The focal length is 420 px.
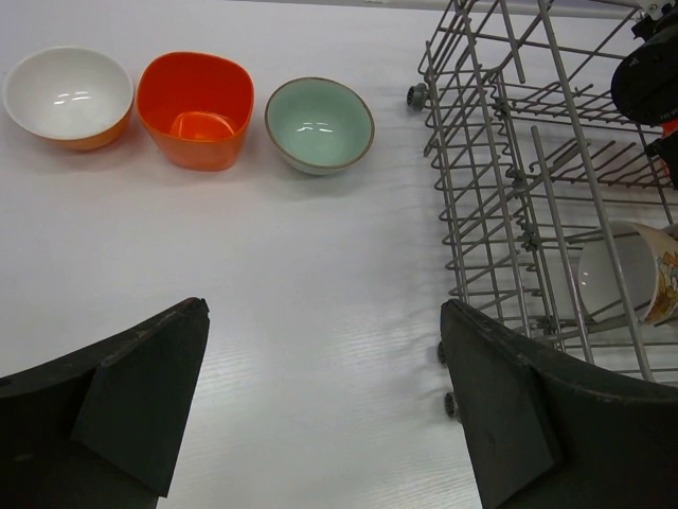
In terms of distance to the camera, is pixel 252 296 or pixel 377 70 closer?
pixel 252 296

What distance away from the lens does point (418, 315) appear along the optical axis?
452mm

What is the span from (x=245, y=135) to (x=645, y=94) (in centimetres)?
35.3

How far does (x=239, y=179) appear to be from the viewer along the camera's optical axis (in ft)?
1.526

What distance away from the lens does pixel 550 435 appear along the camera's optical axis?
74 millimetres

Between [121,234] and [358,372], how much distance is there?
0.910 feet

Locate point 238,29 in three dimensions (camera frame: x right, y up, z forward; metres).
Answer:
(-0.135, 0.302, 0.537)

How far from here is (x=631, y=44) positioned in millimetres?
700

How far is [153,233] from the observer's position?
0.424m

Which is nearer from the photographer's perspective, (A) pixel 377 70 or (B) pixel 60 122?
(B) pixel 60 122

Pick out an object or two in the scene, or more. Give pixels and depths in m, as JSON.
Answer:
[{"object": "table", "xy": [319, 298], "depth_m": 0.436}]

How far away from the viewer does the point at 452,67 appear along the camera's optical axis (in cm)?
57.8

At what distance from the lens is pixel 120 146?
449mm

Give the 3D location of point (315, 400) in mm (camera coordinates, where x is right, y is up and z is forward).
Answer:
(-26, -135, 400)

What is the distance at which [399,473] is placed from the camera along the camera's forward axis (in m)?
0.392

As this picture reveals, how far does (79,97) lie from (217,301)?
10.59 inches

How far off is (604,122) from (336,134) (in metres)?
0.401

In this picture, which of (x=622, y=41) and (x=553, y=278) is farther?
(x=622, y=41)
